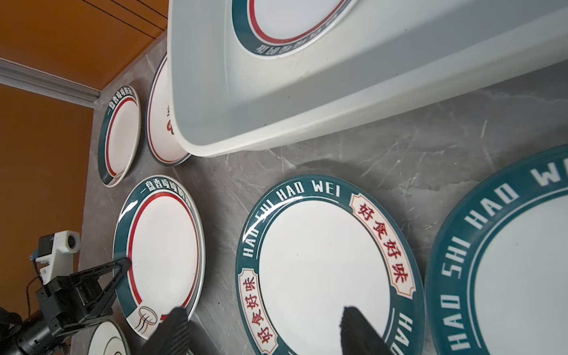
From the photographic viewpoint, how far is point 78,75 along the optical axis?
2.210 feet

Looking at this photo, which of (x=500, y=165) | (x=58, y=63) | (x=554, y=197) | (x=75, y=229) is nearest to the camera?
(x=554, y=197)

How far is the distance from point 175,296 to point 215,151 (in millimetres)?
237

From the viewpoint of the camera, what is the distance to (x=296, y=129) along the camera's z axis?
0.587ft

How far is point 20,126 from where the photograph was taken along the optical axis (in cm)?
62.4

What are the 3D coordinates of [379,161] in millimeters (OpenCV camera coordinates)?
(79, -13, 238)

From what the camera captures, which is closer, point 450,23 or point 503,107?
point 503,107

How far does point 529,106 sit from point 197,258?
336mm

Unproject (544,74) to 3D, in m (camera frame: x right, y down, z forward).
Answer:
(0.162, -0.061, 0.182)

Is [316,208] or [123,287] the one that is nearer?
[316,208]

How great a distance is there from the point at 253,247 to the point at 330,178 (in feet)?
0.375

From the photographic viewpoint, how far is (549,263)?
0.170 m

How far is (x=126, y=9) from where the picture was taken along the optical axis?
0.496m

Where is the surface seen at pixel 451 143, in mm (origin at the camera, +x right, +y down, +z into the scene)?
(120, -24, 208)

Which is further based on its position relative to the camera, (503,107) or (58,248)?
(58,248)

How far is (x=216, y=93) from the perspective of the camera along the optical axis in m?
0.333

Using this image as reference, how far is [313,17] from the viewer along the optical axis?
285mm

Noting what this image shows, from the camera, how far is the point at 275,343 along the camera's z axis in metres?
0.269

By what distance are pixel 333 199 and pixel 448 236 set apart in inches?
3.47

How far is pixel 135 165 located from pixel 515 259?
55.9cm

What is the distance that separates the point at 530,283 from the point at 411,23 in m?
0.189

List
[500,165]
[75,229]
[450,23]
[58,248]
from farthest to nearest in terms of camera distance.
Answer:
1. [75,229]
2. [58,248]
3. [450,23]
4. [500,165]

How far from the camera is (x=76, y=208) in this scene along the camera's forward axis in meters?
0.685
